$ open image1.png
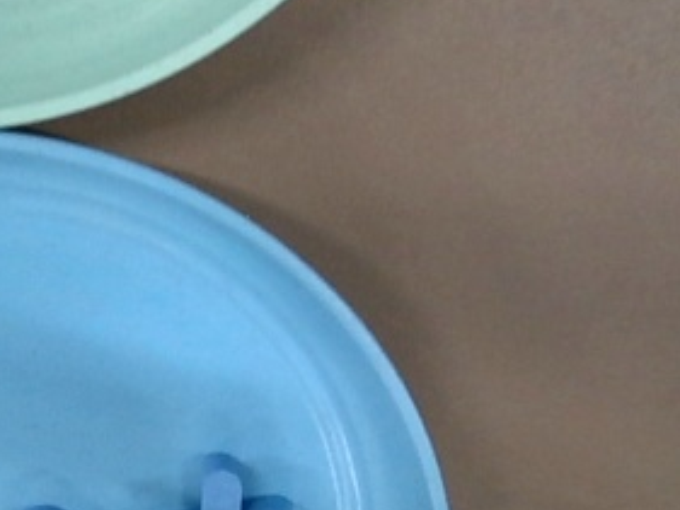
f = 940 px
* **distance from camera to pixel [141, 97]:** 19.1 cm
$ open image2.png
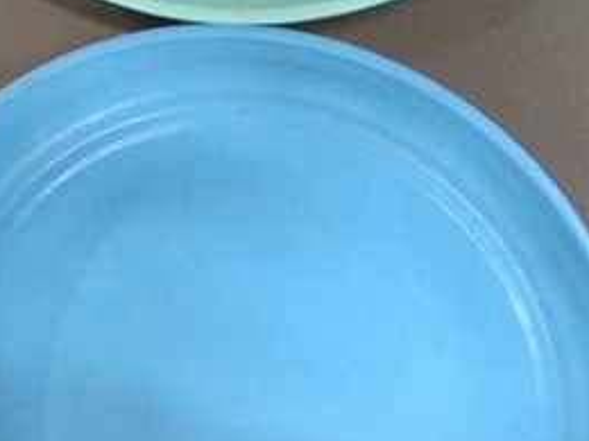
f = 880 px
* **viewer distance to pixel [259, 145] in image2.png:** 22.0 cm
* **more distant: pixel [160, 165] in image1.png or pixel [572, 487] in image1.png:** Pixel [572, 487] in image1.png
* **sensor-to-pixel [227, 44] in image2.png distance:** 20.2 cm
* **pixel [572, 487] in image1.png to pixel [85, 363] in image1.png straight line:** 11.6 cm
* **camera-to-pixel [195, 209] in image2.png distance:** 22.6 cm
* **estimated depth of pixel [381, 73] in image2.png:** 19.8 cm
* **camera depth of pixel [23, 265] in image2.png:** 23.3 cm
